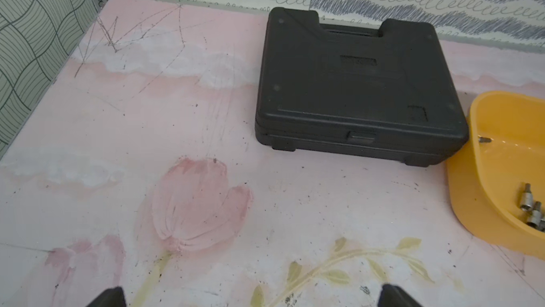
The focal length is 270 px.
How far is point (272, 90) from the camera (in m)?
0.301
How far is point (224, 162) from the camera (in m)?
0.329
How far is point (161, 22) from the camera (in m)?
0.450
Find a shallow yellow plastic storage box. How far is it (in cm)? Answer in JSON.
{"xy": [541, 133], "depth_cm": 32.9}
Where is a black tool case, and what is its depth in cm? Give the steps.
Location: (359, 93)
Edges: (260, 76), (457, 98)
Apparent size = sqrt((457 - 260)^2 + (98 - 76)^2) = 198 px
Physical size ≈ 22.4 cm
Depth = focal length * physical size / apparent size = 270 * 22.4 / 198 = 30.5 cm
